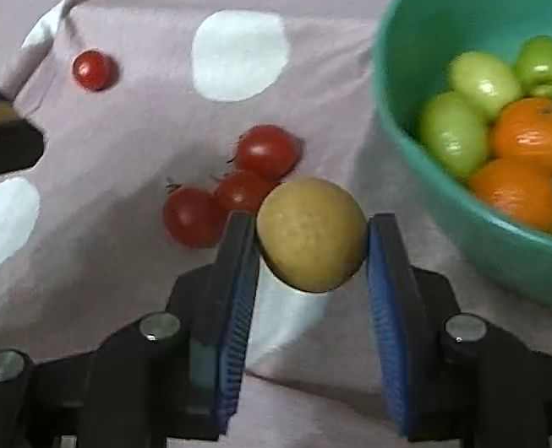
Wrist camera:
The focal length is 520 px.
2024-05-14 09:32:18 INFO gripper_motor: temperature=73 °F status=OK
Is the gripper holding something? Yes, a round object.
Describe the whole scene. A black gripper with blue on its inner fingers holds a round yellowish-tan object over a pale cloth with white spots. Several small red tomatoes lie on the cloth. At the right is a green container with green and orange fruit inside.
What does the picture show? A gripper holds a round yellowish-tan object above a cloth with small red tomatoes on it, beside a green container of fruit.
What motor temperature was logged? 73 °F
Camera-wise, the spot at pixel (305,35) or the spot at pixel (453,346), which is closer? Of the two, the spot at pixel (305,35) and the spot at pixel (453,346), the one nearest the camera is the spot at pixel (453,346).
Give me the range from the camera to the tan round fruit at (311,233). The picture puts the tan round fruit at (311,233) at a depth of 11.1 cm.
